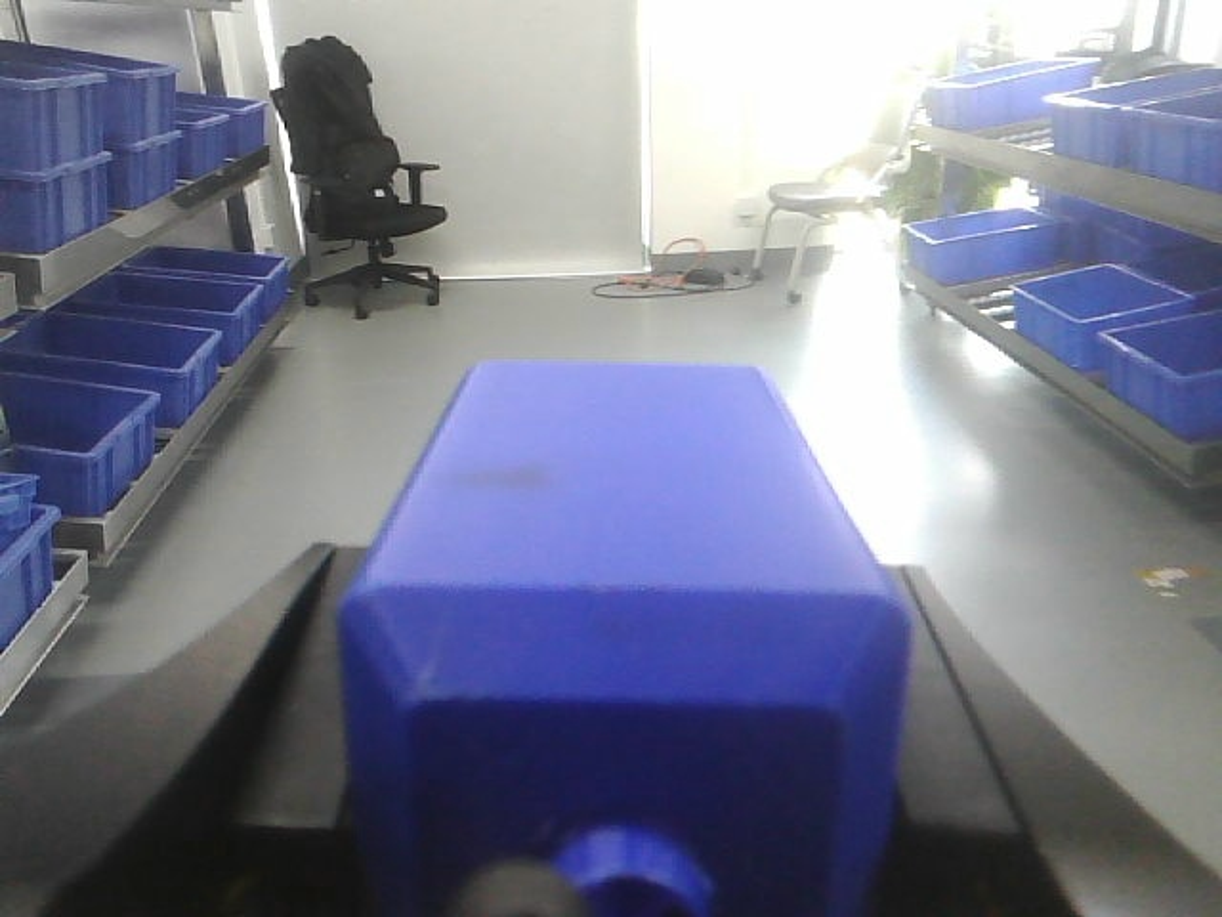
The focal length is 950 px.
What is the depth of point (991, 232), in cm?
326.4
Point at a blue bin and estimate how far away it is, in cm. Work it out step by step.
Location: (621, 619)
Endpoints: (340, 639), (907, 639)
Span in the image = 907 - 340 = 567 px
Physical span ~ 4.2 cm
Depth = focal length * physical span / span in the image = 950 * 4.2 / 567 = 7.0 cm
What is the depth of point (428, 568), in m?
0.075
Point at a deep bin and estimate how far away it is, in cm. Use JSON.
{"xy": [83, 434], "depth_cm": 209.2}
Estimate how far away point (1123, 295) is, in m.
2.660
